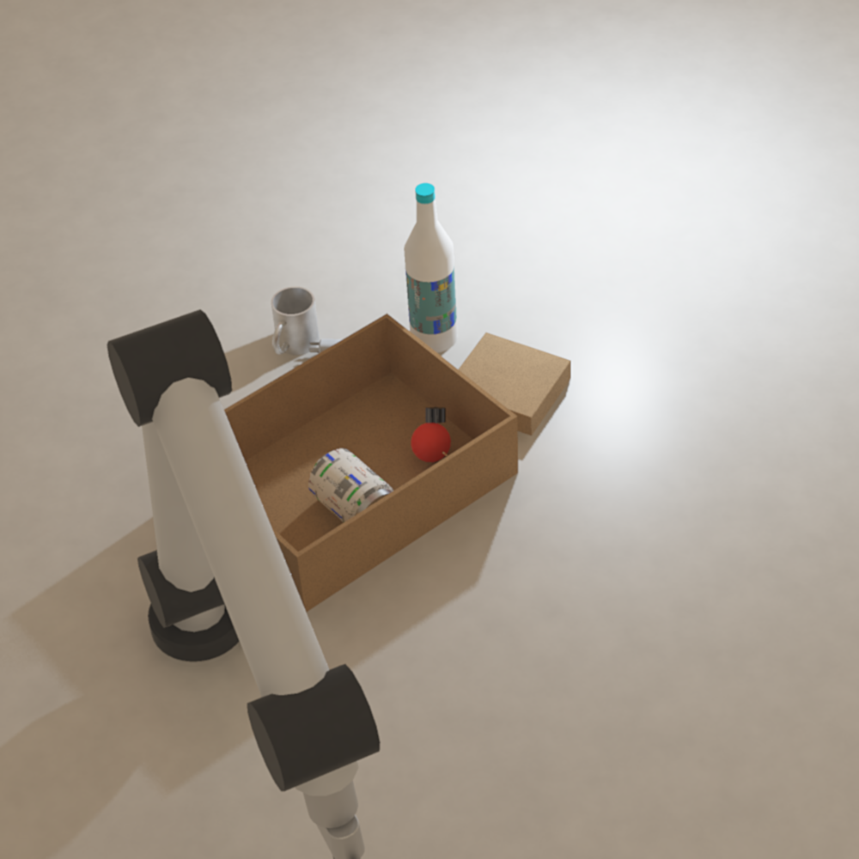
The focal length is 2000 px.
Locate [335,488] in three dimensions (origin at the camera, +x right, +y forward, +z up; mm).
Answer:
(-135, 2864, -84)

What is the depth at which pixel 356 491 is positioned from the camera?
284.5 centimetres

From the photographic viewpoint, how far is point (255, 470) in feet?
9.826

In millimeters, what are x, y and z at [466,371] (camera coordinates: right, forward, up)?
(56, 3069, 89)

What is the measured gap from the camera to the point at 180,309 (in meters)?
3.259

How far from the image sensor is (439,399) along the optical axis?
3.042 m

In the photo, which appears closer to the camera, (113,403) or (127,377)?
(127,377)

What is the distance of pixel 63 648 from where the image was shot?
2.777 metres

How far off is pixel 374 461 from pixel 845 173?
1.028 meters

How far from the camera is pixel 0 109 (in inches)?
144.35

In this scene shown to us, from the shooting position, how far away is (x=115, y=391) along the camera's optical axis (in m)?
3.132

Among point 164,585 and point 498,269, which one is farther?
point 498,269

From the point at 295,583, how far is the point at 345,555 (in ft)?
0.264

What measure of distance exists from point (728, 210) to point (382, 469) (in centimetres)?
81.5

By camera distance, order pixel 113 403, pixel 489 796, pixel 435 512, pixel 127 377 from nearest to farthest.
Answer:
pixel 127 377 < pixel 489 796 < pixel 435 512 < pixel 113 403

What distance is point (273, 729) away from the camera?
2.101 meters

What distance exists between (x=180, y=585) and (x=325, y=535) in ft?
0.707
